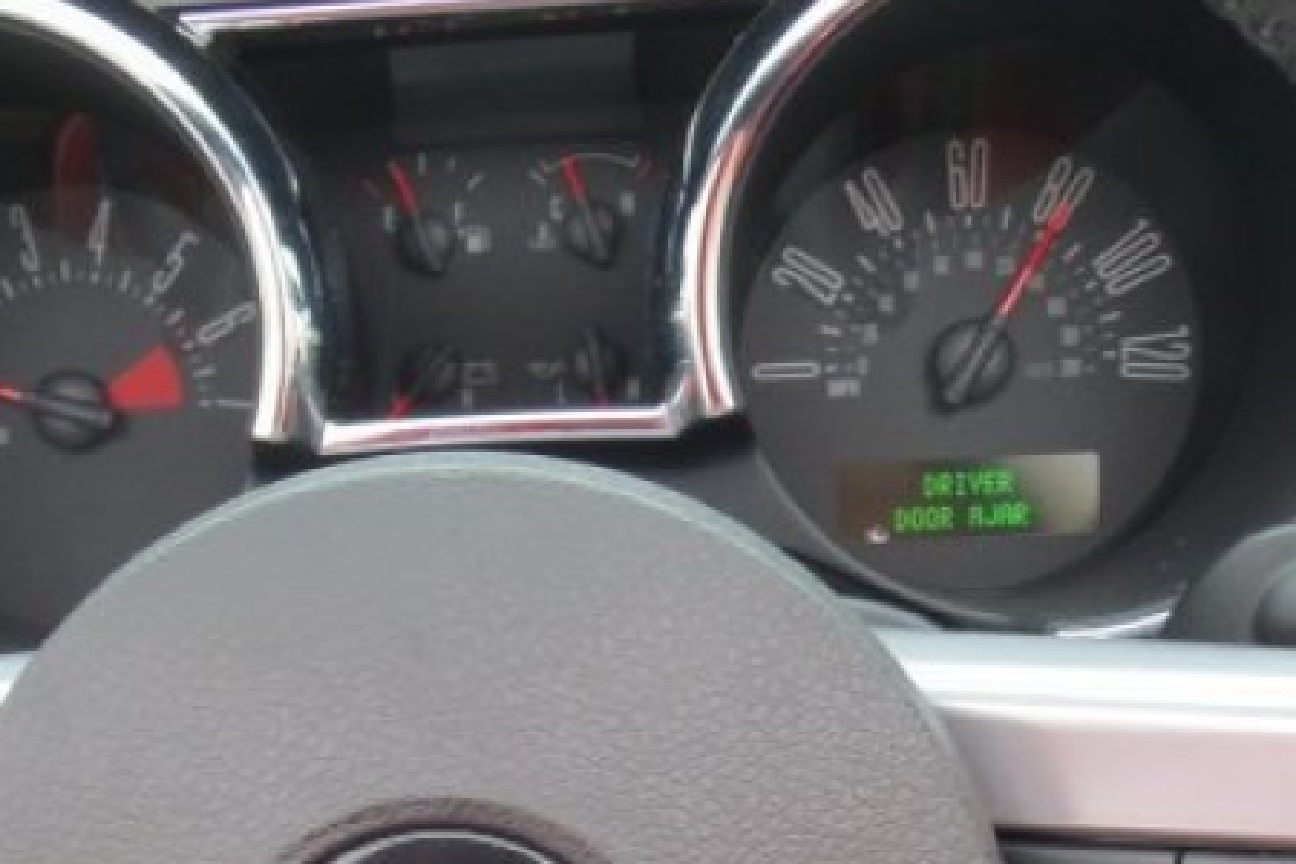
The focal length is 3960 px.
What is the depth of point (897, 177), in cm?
90.3
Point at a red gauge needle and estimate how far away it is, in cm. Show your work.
Pixel: (986, 338)
Edges: (943, 404), (1067, 200)
Apparent size = √((1067 - 943)² + (404 - 200)²) = 239 px
Real size ≈ 5.4 cm
Distance from the camera = focal length · real size / apparent size = 3960 · 5.4 / 239 = 89.5 cm
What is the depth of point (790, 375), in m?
0.91
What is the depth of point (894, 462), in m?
0.91
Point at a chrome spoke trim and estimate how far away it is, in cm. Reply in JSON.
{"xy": [986, 692], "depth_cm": 54.3}
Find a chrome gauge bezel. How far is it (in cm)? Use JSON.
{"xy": [292, 228], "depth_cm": 80.6}
